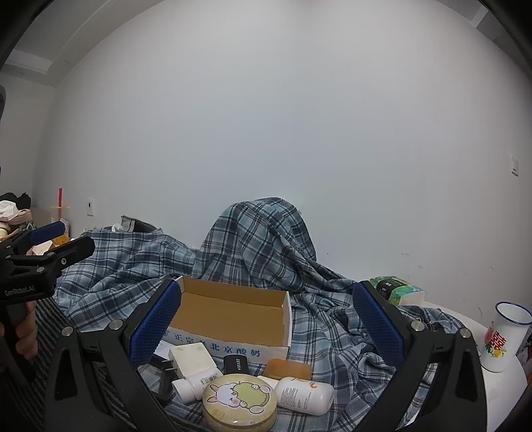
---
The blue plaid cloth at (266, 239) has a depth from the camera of 44cm.
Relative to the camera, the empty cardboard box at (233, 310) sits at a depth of 38cm.
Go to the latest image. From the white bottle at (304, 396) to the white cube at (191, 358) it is 14cm.
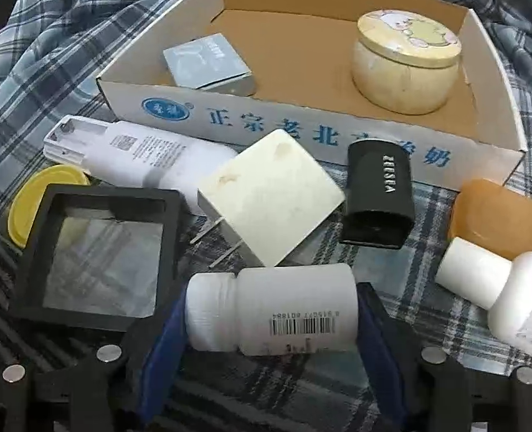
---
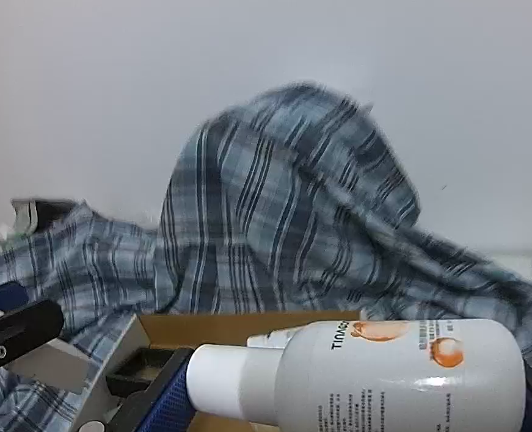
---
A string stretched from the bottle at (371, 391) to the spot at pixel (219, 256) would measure 32cm.
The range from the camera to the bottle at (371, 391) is 7cm.
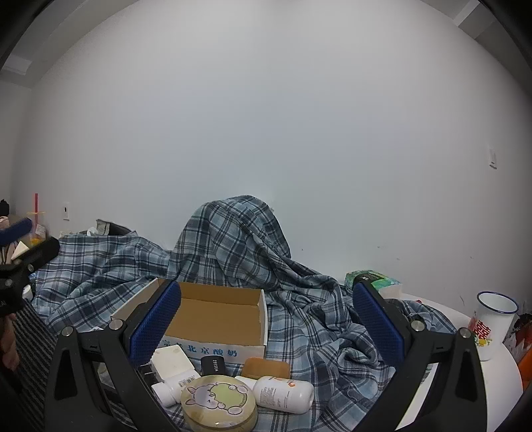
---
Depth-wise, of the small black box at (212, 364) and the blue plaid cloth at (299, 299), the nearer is the small black box.
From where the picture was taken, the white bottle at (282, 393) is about 15cm away.
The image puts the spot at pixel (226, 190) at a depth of 58cm.
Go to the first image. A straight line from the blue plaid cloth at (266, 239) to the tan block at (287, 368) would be 28cm long.
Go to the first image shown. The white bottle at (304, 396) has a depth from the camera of 14cm.
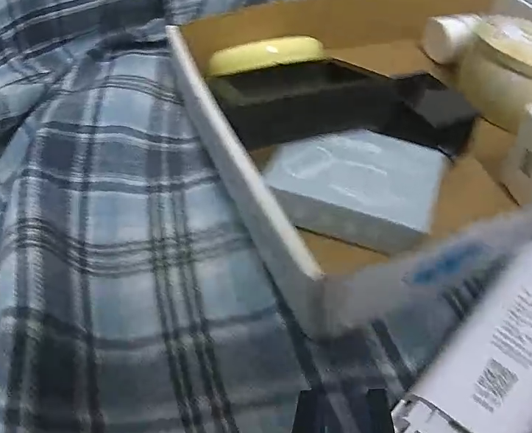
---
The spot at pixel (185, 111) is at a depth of 23cm.
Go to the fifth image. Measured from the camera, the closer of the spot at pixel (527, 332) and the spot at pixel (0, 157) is the spot at pixel (527, 332).
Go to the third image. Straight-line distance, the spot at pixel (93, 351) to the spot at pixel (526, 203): 55cm.
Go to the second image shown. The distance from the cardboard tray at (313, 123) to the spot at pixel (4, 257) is 16cm.
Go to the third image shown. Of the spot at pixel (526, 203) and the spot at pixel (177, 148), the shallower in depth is the spot at pixel (526, 203).
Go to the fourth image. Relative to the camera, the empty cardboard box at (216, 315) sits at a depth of 35cm.
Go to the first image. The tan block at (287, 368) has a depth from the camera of 21cm.
